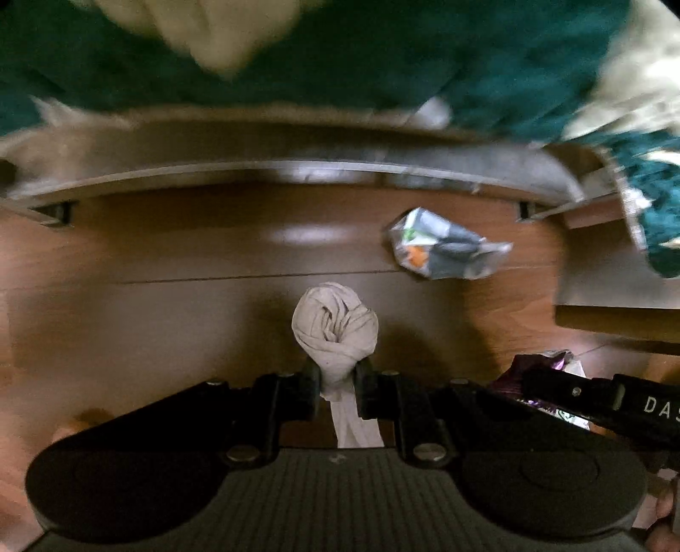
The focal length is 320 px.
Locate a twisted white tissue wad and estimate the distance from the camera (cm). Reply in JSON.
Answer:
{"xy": [336, 323], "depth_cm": 12.6}

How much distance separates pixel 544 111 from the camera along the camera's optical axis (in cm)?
8.5

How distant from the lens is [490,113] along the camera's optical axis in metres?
0.096

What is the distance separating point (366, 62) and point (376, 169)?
0.440ft

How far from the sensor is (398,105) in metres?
0.097

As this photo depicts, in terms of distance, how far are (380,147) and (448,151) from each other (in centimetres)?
5.6

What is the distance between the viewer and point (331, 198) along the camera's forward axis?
0.985ft

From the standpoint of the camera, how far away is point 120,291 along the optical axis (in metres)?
0.252

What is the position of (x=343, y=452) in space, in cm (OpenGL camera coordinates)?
(0.1, -3.7, -6.2)

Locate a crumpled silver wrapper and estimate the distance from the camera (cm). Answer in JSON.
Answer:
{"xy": [446, 246], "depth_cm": 27.6}

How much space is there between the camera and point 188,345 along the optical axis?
266mm

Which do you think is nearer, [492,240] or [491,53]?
[491,53]

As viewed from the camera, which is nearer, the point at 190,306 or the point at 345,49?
the point at 345,49

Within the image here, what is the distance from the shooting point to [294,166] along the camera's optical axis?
191mm

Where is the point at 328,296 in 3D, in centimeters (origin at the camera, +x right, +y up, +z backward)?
(-0.4, -0.6, -12.9)

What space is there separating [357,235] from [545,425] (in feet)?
0.852

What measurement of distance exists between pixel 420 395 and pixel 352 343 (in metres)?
0.042

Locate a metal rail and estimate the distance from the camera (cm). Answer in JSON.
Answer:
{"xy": [276, 170], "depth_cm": 19.3}

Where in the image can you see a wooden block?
(616, 323)

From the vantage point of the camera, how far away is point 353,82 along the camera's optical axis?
3.23 inches
